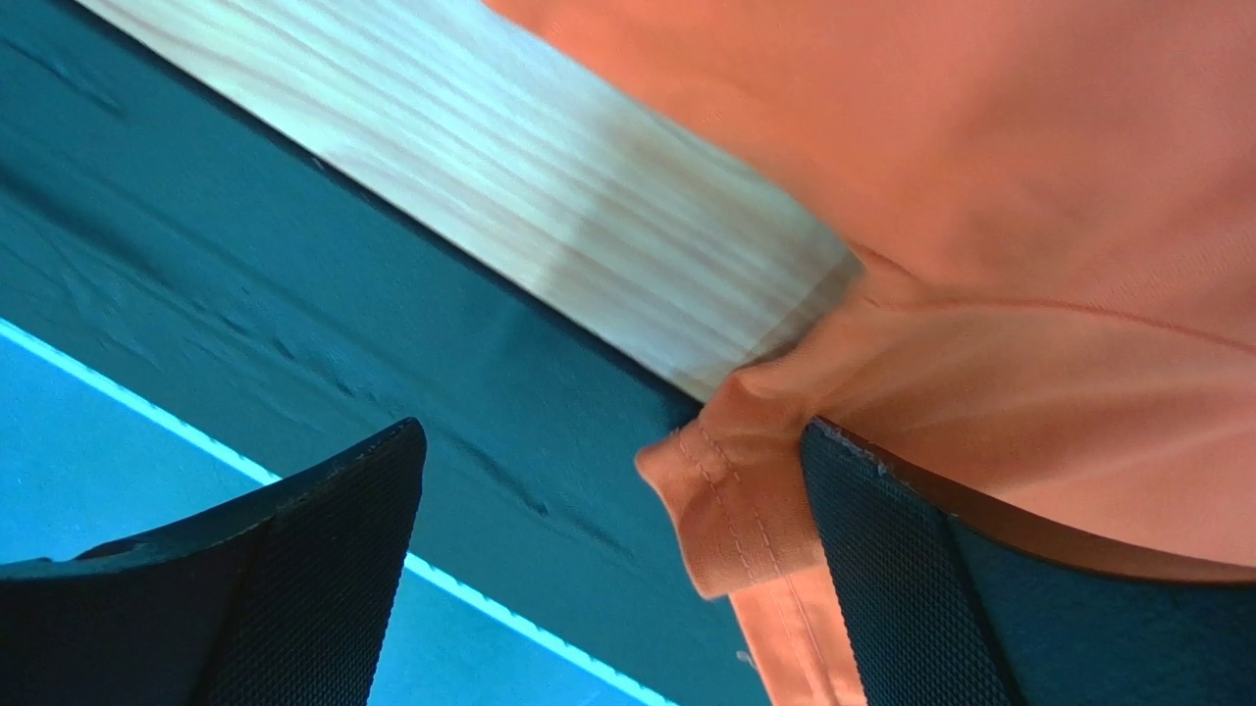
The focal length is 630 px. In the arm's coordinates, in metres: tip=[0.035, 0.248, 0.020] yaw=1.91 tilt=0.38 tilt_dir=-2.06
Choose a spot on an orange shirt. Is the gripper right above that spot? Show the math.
Orange shirt: at (738, 493)
Going straight down, the gripper lands at: (627, 400)
Offset right in the image ≈ 0.029 m
Offset up in the image ≈ -0.017 m
Image right, in the arm's axes = (cos(yaw), sin(yaw)) = (cos(1.91), sin(1.91)) = (-0.333, 0.943)
Image up, in the arm's axes = (-sin(yaw), cos(yaw)) = (-0.943, -0.333)
Move = offset right × image right + offset up × image up = 0.029 × (-0.333, 0.943) + (-0.017) × (-0.943, -0.333) = (0.006, 0.033) m
Target = tip + move = (0.035, 0.248) + (0.006, 0.033) = (0.041, 0.281) m
Distance to move = √(0.006² + 0.033²) = 0.034 m
Lined up (within 0.02 m)? 0.034 ≥ 0.02, so no
